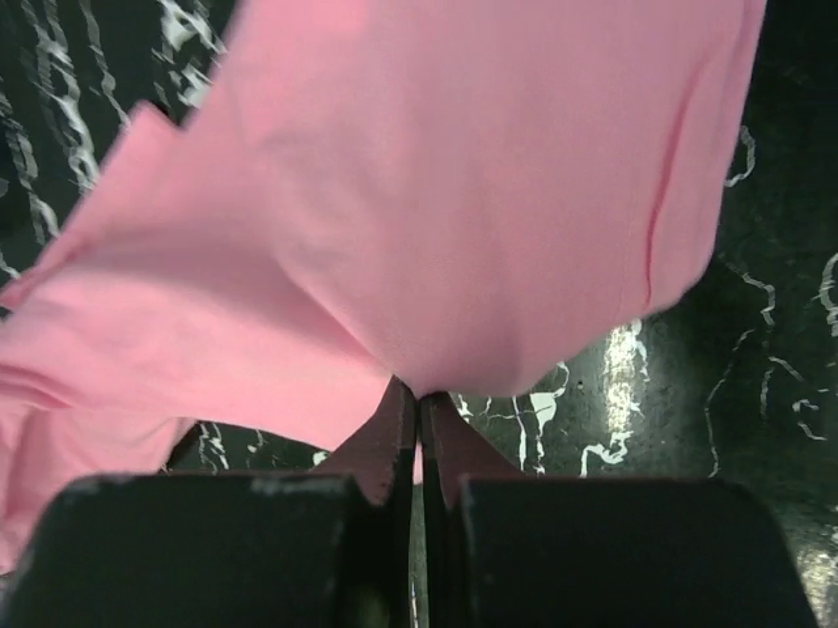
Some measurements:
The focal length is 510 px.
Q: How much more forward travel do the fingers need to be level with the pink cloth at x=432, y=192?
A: 11.1 centimetres
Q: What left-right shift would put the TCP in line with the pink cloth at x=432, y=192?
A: right 0.6 centimetres
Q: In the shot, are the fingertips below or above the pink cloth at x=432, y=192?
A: below
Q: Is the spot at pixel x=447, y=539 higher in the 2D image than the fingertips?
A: no
